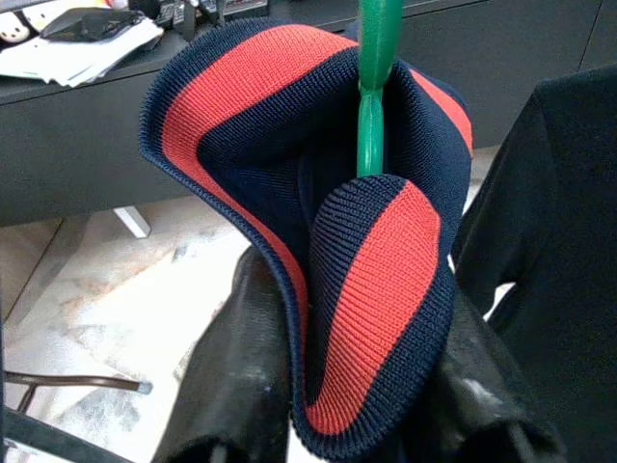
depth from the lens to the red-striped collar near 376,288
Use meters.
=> 0.058 meters.
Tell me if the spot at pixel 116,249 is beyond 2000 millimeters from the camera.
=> No.
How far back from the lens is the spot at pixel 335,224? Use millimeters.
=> 65 millimeters.
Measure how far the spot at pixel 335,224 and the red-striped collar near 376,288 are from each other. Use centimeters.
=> 1.3 centimeters.
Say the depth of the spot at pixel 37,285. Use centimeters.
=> 110.6 centimeters.
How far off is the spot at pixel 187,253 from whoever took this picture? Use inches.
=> 42.4 inches.
